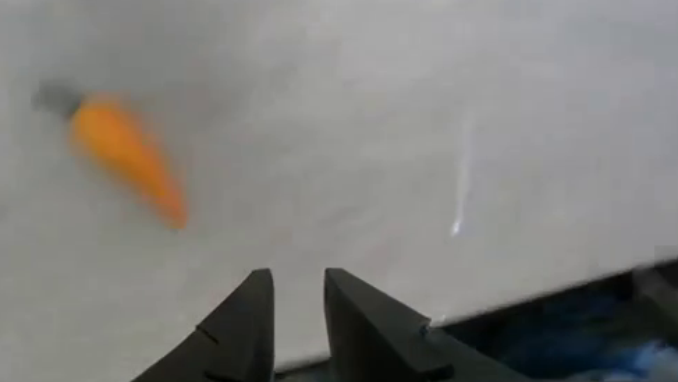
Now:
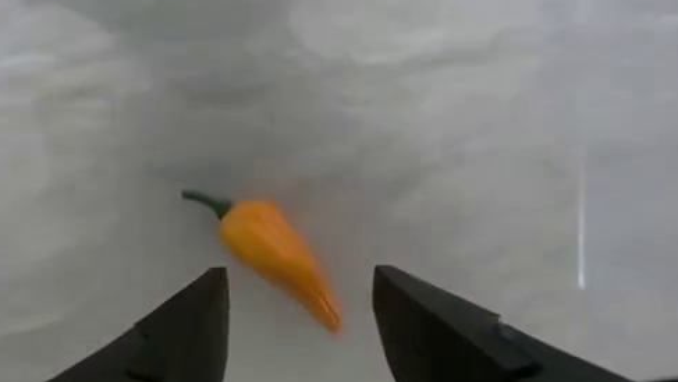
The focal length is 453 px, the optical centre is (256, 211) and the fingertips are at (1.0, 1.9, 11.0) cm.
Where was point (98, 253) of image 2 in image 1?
out of view
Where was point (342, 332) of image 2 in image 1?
[185, 228]
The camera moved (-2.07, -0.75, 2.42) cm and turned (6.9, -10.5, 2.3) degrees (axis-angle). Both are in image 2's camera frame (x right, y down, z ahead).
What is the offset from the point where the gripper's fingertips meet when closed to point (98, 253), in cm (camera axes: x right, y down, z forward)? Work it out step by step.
Match in image 1: out of view, so can't triangulate
Estimated depth ≈ 12.6 cm
Right of the camera = (x - centre x) · depth / focal length = (98 - 256) · 12.6 / 453 = -4.4 cm
Down from the camera = (y - centre y) · depth / focal length = (253 - 211) · 12.6 / 453 = 1.2 cm
Offset = (right, down, depth) - fingertips = (-4.4, 1.2, 12.6) - (1.0, 1.9, 11.0) = (-5.4, -0.7, 1.6) cm
Between the fingers? no
